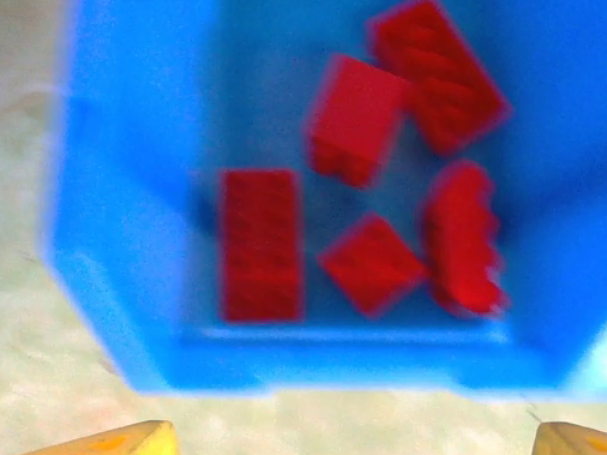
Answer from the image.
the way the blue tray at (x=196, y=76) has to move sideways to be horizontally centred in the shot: right.
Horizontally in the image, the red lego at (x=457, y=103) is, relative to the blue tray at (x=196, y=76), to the right.
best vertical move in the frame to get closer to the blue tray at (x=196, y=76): up
